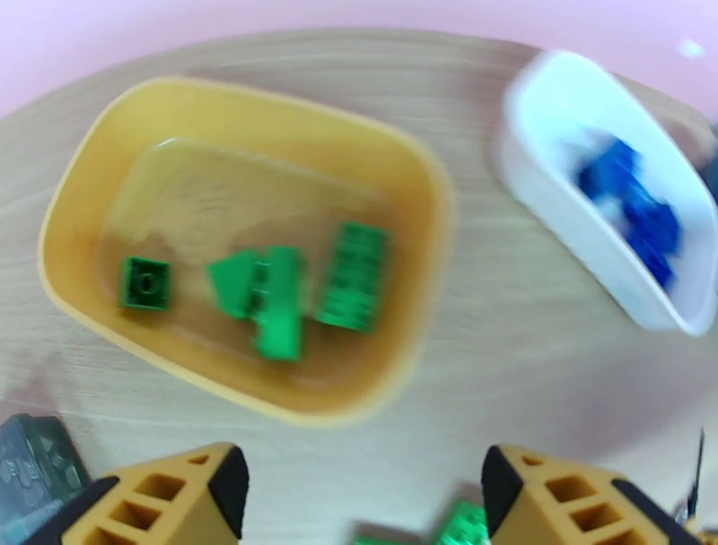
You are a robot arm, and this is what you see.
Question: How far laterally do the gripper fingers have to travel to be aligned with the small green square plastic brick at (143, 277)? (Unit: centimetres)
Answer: 14.1 to the left

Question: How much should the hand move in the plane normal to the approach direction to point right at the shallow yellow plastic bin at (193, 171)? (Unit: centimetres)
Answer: 12.5 to the left; 4.1 up

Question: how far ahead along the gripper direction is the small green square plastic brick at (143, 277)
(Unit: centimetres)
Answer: 13.0

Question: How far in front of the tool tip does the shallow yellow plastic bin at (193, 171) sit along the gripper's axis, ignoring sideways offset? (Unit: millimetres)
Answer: 200

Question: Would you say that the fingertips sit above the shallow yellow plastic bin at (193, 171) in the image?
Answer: no

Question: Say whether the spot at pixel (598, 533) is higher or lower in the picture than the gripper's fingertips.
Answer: lower

